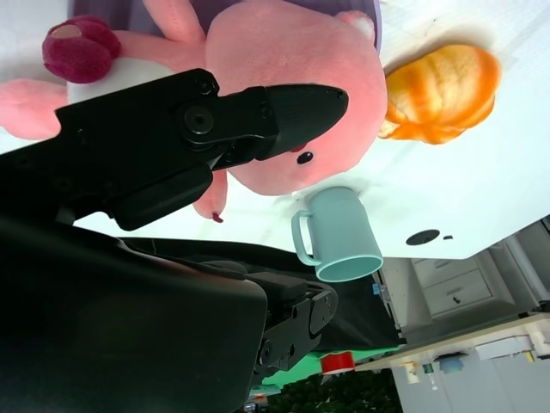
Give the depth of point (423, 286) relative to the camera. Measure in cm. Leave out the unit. 202.7
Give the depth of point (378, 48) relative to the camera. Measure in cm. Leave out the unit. 22.5
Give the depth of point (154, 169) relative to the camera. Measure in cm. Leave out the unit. 7.6
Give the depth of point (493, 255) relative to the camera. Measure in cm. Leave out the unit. 191.2
